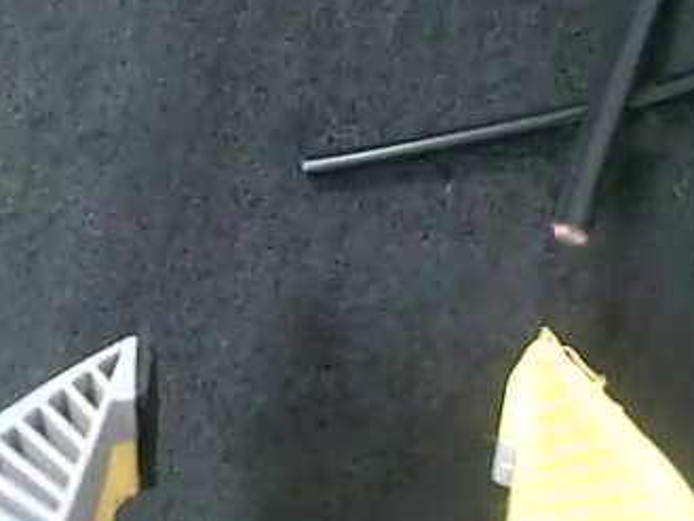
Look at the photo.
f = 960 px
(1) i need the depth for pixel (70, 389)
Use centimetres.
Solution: Approx. 11.0 cm.
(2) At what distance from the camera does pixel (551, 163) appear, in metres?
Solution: Approx. 0.151 m.
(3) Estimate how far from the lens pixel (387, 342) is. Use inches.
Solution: Approx. 5.8 in.
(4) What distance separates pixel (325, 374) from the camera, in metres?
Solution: Approx. 0.148 m.
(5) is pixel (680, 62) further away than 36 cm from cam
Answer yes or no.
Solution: No.
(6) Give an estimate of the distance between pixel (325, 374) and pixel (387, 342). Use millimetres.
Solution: Approx. 10 mm.
